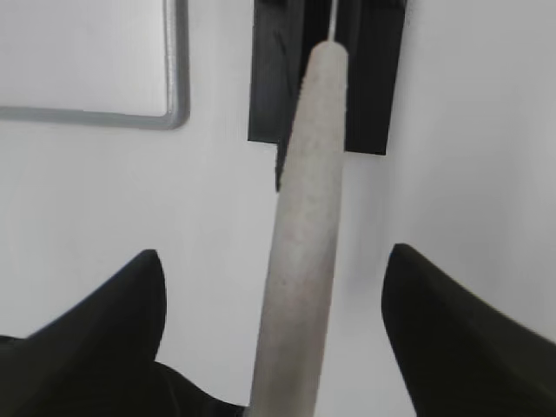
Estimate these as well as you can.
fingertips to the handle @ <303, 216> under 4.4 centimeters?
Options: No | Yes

Yes

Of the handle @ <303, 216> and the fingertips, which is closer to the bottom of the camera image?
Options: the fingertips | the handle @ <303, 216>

the fingertips

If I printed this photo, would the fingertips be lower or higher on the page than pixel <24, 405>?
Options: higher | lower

higher

